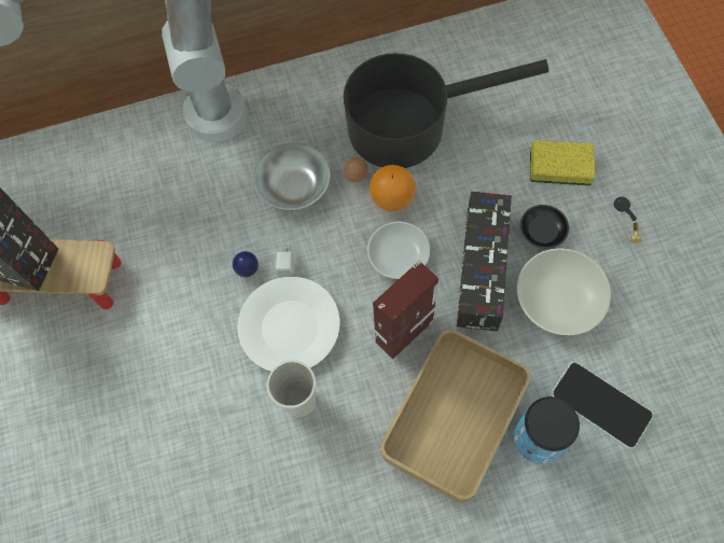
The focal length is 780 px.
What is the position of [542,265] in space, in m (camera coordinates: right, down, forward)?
(0.286, -0.009, 1.233)

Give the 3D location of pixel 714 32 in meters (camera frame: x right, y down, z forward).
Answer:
(1.010, -0.683, 2.213)

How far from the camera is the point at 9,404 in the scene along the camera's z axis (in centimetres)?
119.7

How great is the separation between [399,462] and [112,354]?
18.67 inches

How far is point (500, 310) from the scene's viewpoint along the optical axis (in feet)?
3.790

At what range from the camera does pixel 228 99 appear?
4.377 feet

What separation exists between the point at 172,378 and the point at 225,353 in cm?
8.7

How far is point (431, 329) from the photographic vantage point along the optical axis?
1217 mm

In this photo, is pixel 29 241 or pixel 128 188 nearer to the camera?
pixel 29 241

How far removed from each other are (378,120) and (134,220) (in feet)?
1.468

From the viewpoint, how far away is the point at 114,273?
127.5 cm

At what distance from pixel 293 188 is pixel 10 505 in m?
0.641

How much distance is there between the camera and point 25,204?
4.363 ft

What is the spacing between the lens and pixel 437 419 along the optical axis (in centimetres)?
115.9

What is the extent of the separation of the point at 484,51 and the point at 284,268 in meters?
0.558

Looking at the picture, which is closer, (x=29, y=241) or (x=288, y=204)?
(x=29, y=241)

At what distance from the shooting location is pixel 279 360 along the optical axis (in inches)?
47.10

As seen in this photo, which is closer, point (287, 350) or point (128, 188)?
point (287, 350)

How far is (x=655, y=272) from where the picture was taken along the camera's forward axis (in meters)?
1.239

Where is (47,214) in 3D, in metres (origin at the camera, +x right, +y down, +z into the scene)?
(-0.522, -0.094, 1.320)

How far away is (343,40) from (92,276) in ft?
2.198
